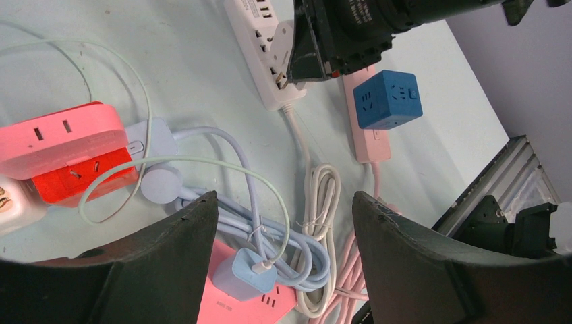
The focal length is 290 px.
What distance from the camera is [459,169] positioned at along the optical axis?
0.52 meters

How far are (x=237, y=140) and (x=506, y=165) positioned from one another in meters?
0.56

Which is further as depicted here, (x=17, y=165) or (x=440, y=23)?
(x=440, y=23)

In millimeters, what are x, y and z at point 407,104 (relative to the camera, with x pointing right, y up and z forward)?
(149, 72, 363)

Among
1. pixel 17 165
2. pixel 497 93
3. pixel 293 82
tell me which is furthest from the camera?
pixel 497 93

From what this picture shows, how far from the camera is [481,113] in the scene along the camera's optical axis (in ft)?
1.91

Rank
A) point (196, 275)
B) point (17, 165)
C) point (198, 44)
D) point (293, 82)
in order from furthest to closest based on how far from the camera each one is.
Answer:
1. point (198, 44)
2. point (293, 82)
3. point (17, 165)
4. point (196, 275)

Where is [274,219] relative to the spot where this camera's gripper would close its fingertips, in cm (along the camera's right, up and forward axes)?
(-1.5, -4.9, 19.8)

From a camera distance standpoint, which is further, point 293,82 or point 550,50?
point 550,50

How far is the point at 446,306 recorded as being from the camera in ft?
0.21

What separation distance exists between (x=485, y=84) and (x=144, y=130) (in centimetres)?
69.5

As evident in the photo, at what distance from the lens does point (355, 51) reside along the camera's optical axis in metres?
0.24

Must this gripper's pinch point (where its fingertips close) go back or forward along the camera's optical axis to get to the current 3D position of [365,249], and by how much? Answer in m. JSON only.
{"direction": "back", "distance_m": 0.026}

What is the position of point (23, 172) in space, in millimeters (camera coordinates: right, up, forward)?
(-155, -6, 168)

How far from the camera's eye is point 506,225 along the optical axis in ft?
1.43

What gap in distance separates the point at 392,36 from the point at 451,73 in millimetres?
377

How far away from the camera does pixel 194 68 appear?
1.123 feet

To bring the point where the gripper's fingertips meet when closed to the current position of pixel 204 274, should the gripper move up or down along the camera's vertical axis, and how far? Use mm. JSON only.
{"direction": "down", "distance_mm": 29}

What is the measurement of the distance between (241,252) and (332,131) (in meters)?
0.23

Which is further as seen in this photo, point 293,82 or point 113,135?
point 293,82

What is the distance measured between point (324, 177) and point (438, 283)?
0.996ft

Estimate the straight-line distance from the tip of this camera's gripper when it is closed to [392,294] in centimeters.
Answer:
7.0

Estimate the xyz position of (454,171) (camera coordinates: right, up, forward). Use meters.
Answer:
(0.297, -0.016, 0.513)

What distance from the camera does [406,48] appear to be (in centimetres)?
52.0

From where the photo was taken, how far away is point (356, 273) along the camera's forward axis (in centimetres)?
35.8

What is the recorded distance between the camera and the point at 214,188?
1.065 ft

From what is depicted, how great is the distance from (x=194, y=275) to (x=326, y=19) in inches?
7.95
